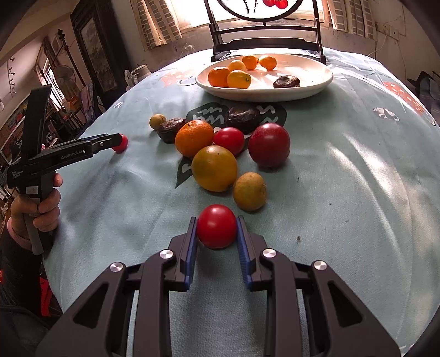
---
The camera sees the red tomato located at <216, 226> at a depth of 0.107 meters.
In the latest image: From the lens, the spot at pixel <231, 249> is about 0.117 meters away.
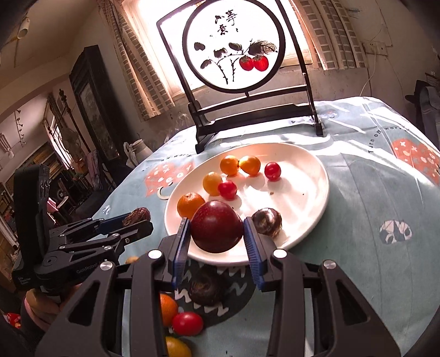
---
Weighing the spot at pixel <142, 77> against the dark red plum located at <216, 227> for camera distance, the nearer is the dark red plum located at <216, 227>.
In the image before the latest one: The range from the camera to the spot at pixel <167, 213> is 0.150 meters.
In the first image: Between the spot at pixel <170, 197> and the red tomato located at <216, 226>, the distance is 0.073 meters.
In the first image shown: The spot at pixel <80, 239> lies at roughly 0.148 meters from the camera.
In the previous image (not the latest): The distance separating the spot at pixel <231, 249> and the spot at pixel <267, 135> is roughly 0.096 meters.
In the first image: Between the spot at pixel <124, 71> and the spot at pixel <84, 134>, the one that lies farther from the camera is the spot at pixel <124, 71>.
